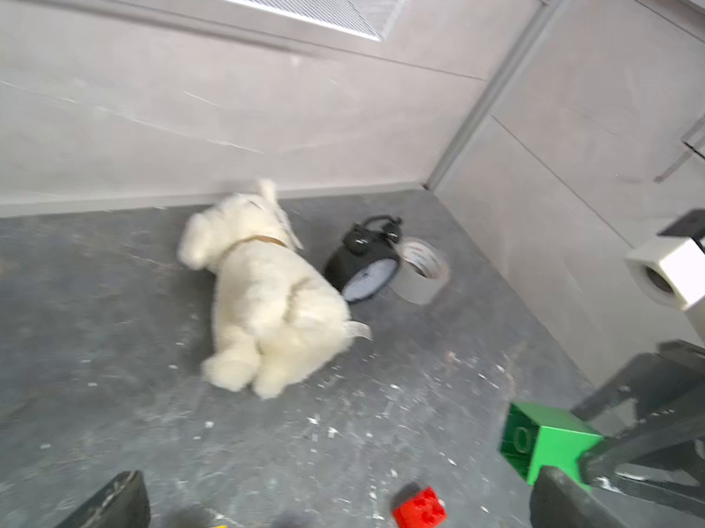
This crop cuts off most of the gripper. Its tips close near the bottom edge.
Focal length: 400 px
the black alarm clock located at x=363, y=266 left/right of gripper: right
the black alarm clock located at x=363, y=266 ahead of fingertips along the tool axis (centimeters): 38.8
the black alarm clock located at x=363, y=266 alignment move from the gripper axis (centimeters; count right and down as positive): [3.3, 13.1]
